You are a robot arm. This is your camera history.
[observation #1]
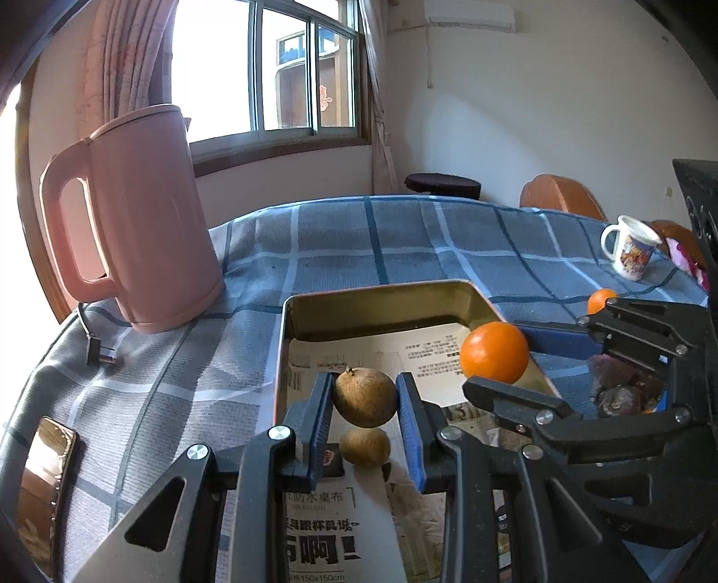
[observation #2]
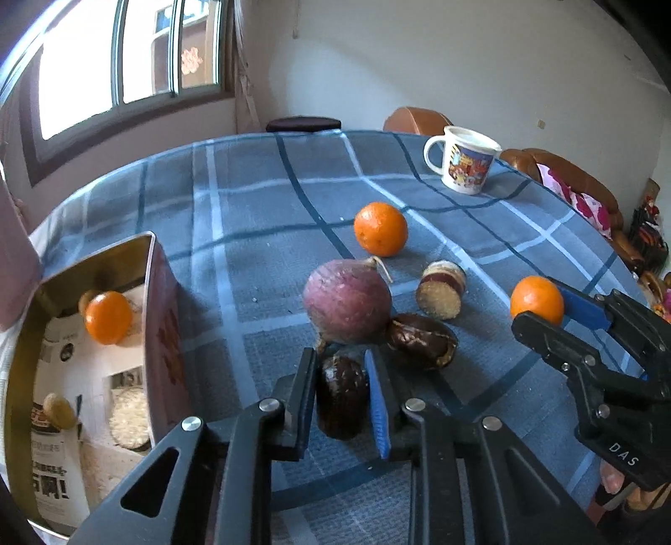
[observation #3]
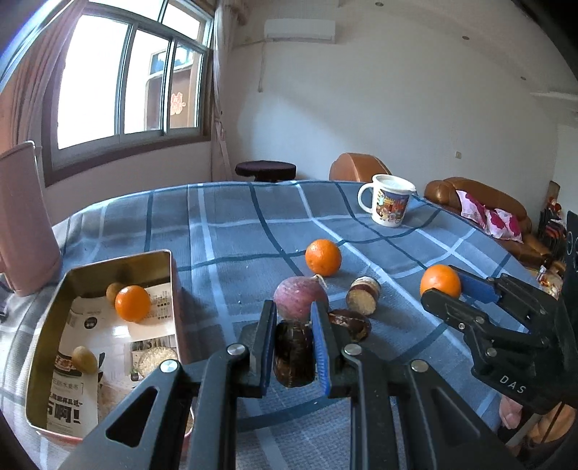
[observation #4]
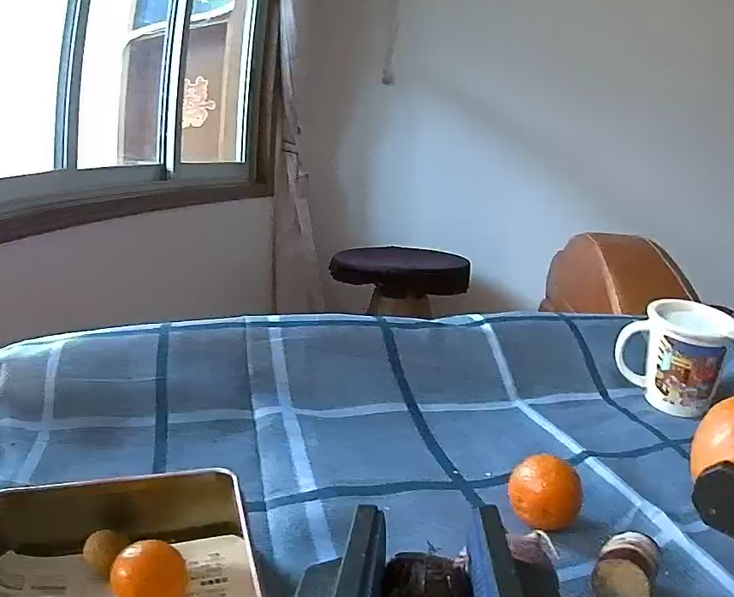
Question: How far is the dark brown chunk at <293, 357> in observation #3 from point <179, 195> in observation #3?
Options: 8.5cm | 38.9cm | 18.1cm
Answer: 38.9cm

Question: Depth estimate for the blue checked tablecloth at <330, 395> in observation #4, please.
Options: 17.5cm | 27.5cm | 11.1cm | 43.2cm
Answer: 43.2cm

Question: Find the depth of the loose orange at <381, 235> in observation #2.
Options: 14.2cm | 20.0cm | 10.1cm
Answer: 20.0cm

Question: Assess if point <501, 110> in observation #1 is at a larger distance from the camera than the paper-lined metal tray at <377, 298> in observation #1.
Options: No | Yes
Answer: Yes

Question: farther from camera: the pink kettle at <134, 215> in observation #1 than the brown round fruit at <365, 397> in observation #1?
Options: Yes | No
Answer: Yes

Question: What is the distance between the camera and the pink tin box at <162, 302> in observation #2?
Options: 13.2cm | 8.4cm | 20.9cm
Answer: 13.2cm

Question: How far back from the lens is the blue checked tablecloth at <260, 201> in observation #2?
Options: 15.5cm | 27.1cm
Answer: 27.1cm

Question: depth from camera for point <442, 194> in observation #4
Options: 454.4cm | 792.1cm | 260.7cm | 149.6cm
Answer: 260.7cm

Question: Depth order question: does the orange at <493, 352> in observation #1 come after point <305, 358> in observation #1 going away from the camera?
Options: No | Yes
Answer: No

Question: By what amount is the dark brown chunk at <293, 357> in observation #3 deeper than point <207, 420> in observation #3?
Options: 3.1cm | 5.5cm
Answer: 5.5cm

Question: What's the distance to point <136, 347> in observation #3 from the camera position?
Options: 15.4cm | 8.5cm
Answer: 15.4cm

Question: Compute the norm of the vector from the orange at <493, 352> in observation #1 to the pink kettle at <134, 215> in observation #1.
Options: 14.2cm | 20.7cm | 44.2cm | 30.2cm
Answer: 30.2cm

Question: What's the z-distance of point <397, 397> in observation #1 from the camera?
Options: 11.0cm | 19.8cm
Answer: 11.0cm

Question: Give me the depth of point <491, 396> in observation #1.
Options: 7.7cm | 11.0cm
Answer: 11.0cm

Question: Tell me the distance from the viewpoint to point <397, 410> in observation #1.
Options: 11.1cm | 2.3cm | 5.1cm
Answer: 11.1cm

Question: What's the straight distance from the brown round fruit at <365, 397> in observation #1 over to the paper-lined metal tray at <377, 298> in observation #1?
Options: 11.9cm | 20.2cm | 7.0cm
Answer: 11.9cm

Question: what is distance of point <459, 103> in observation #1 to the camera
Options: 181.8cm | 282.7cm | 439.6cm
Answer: 181.8cm

